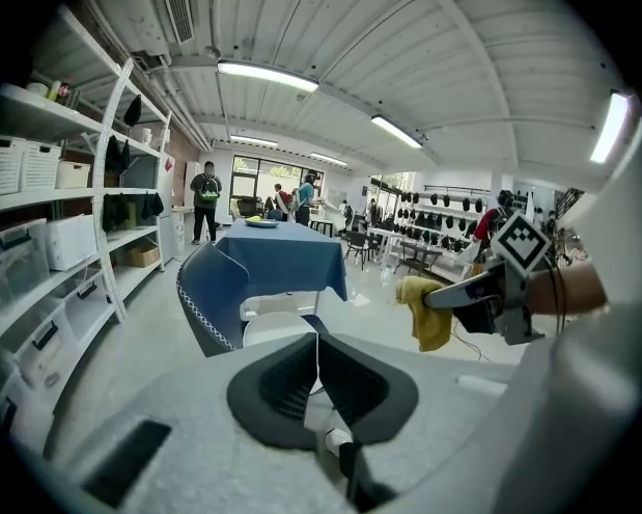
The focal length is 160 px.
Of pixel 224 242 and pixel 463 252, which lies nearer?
pixel 224 242

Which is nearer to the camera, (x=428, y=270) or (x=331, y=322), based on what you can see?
(x=331, y=322)

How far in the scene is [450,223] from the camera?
108.42 inches

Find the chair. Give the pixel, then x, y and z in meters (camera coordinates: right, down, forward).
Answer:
(218, 300), at (-0.280, 0.119, 0.373)

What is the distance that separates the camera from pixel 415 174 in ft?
13.396

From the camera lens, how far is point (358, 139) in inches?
135.42

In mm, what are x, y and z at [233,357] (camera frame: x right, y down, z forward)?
(-45, 53, 67)

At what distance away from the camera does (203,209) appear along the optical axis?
2.603 metres

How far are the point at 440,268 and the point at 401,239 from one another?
1.101 metres

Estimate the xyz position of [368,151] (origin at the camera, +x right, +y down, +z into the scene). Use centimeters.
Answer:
(141.3, -311.6, 401.2)

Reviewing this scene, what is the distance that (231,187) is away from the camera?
4.565 metres

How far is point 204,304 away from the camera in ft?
0.894

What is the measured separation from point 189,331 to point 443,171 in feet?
18.730

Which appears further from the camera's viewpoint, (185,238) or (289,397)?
(185,238)

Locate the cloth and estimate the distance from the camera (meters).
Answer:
[429, 312], 0.201 meters

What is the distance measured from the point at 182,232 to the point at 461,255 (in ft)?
17.335

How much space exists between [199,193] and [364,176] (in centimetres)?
487.7

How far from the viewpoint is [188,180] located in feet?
9.897

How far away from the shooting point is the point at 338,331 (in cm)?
126.2
